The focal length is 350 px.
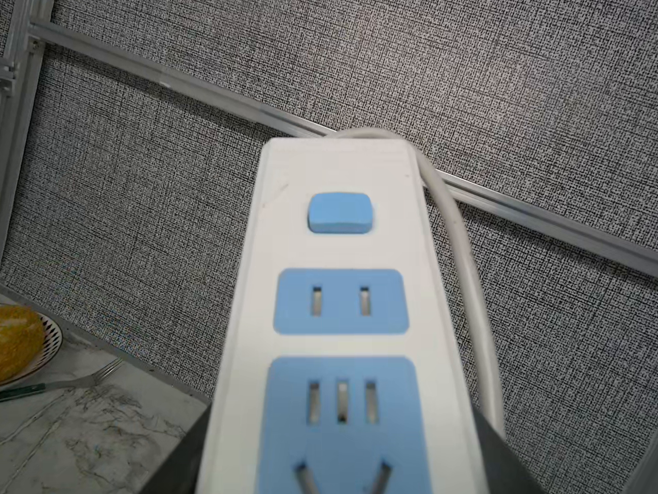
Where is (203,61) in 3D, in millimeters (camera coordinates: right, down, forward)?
(-219, -304, 594)

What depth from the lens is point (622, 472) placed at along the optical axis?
489 millimetres

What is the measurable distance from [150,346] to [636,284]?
79.5cm

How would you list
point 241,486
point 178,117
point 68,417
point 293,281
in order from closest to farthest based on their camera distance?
point 241,486, point 293,281, point 68,417, point 178,117

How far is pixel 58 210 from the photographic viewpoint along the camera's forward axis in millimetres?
697

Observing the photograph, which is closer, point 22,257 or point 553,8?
point 553,8

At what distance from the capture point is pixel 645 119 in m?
0.440

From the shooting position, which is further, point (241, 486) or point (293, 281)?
point (293, 281)

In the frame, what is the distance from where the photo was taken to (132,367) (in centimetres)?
65.7

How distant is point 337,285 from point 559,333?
0.530m

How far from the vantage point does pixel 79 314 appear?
706mm

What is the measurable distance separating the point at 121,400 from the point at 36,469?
5.35 inches

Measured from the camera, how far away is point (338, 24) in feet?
1.740

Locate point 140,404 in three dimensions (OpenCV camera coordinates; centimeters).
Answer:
(-30.6, 23.7, 59.6)

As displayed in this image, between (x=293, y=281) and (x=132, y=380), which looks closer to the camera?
(x=293, y=281)

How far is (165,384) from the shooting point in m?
0.650

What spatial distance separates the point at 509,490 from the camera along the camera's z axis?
0.070m

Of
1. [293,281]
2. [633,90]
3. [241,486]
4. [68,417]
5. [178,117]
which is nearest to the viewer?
[241,486]

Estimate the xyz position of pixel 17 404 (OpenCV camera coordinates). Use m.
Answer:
(-0.442, 0.207, 0.525)

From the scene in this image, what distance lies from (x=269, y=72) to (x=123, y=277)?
1.464ft

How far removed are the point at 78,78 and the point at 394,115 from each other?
23.72 inches

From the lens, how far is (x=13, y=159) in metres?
0.694

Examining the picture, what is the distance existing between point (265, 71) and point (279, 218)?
1.793ft
